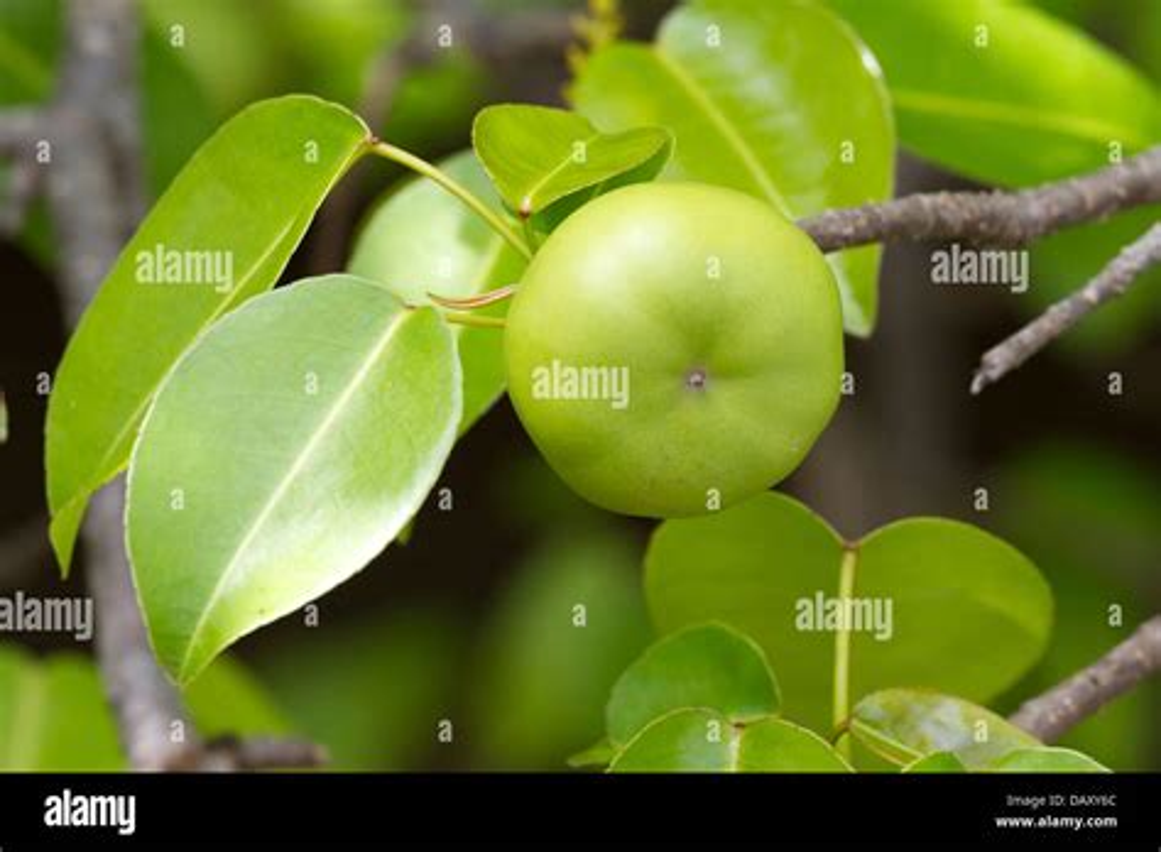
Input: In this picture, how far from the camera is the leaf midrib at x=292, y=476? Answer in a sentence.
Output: I'd estimate 0.281 m.
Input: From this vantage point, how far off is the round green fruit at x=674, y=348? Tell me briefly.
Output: Looks like 0.278 m.
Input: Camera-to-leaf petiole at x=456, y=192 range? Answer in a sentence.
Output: It's 0.304 m away.
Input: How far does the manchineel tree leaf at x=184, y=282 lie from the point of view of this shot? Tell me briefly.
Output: Close to 0.302 m.
